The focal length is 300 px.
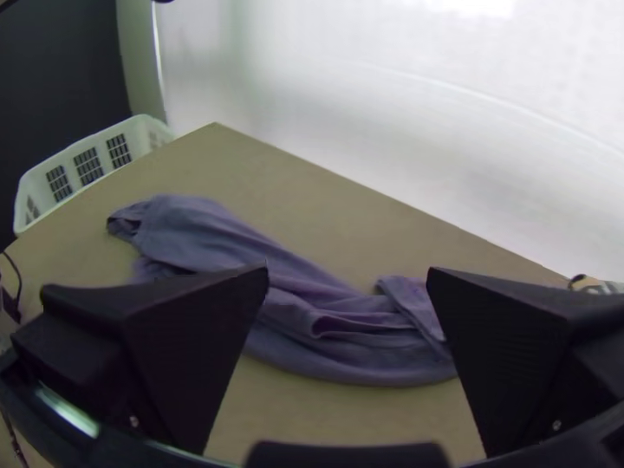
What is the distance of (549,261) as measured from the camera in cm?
42.4

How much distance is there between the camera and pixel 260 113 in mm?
692

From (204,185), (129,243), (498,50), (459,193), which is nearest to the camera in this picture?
(498,50)

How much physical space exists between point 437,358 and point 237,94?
732 millimetres

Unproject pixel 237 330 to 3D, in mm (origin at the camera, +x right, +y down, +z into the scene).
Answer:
(-25, 32, 93)

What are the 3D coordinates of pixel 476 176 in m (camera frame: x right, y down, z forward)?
(0.278, -0.094, 0.444)

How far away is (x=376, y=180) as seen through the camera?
58.7 cm

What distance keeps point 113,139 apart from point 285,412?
105.3 cm

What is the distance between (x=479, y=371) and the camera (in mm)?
71

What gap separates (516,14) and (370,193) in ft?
1.287

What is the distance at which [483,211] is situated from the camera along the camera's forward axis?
469mm

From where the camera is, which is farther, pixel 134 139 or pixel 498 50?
pixel 134 139

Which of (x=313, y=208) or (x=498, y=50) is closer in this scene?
(x=498, y=50)

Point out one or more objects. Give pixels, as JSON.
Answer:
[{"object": "dark backdrop", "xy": [53, 105]}]

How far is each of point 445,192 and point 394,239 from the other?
157mm

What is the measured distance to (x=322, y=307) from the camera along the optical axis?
33.6cm

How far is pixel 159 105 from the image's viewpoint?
1042mm

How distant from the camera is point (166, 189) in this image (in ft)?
1.793
